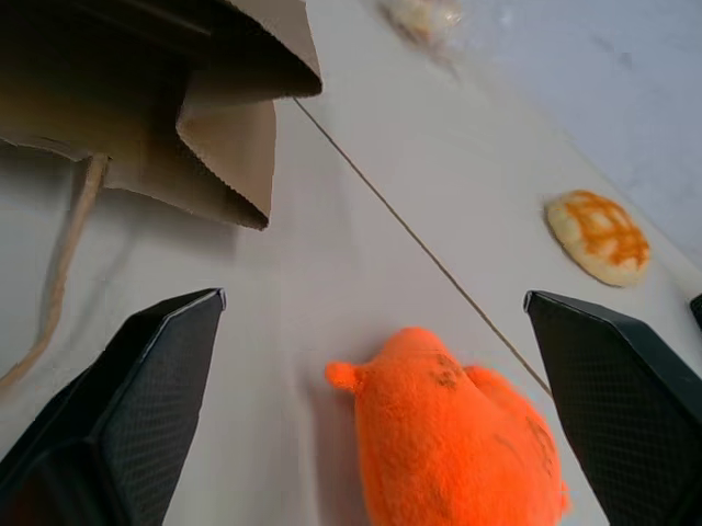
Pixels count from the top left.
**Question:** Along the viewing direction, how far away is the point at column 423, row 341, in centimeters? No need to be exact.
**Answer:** 18cm.

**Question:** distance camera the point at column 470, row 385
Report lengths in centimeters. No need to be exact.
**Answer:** 16cm.

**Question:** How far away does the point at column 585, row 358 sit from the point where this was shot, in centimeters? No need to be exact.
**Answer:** 8cm.

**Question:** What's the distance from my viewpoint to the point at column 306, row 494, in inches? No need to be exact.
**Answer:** 6in.

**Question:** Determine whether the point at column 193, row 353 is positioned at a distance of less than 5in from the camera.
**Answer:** Yes.

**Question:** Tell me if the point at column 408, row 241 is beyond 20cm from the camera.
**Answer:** Yes.

